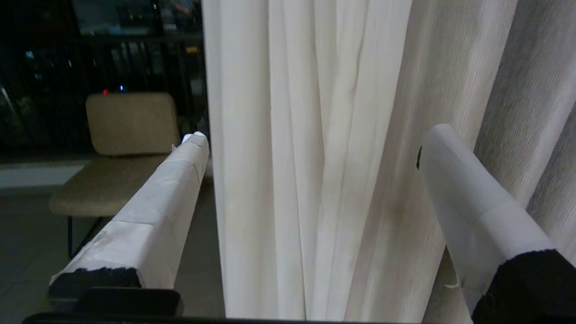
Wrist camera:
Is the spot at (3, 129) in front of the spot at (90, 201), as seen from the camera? nope
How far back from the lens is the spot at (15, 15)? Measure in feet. Its depth is about 5.7 feet.
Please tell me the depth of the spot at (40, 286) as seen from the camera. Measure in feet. Close to 5.0 feet.
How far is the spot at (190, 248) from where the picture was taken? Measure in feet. Somewhere near 5.8 feet.
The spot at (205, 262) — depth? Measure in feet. Somewhere near 5.5 feet.
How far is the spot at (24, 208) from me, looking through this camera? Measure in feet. About 6.7 feet.
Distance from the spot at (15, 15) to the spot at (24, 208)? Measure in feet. About 4.1 feet apart.
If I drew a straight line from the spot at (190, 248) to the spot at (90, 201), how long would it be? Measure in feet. I get 1.9 feet.
